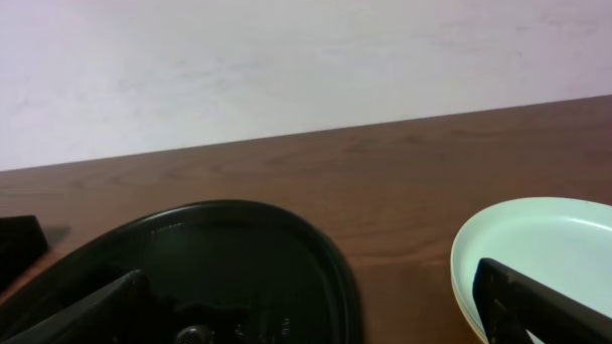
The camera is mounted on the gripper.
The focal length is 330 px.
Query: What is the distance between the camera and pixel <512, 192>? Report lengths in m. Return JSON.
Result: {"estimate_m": 0.380}
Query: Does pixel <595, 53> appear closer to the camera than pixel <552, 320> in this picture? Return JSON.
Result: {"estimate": false}
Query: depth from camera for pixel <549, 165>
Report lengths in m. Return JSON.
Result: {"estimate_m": 0.414}
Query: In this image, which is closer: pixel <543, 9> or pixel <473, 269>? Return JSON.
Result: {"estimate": "pixel <473, 269>"}
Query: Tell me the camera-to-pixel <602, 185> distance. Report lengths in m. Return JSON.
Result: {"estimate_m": 0.364}
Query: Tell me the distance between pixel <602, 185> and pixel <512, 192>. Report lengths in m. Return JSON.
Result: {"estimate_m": 0.092}
